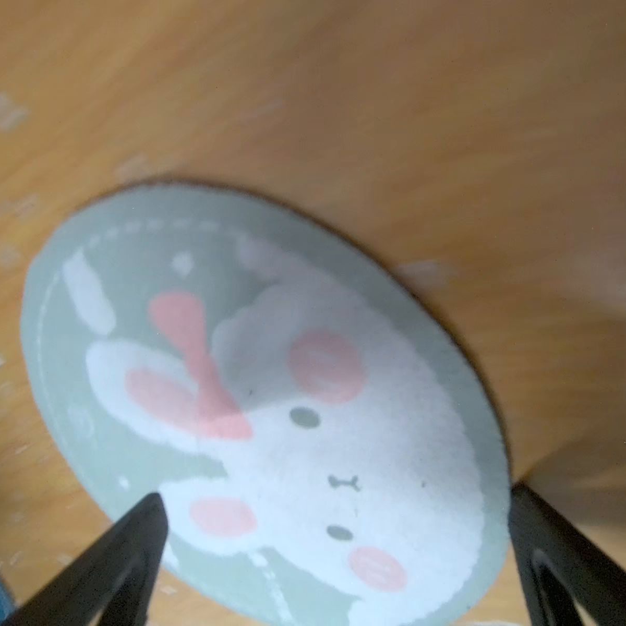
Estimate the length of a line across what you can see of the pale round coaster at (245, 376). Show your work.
Physical size: about 16.4 cm
Edge pixels: (61, 225), (477, 600)
Apparent size = sqrt((477 - 61)^2 + (600 - 225)^2) = 560 px
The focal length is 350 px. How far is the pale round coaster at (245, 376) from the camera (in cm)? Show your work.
Distance = focal length * physical size / apparent size = 350 * 16.4 / 560 = 10.2 cm
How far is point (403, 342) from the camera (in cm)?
8.2
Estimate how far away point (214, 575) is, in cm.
15.1
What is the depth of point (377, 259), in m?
0.08
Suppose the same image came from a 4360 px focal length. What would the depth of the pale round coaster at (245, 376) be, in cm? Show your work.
Distance = focal length * physical size / apparent size = 4360 * 16.4 / 560 = 127.7 cm
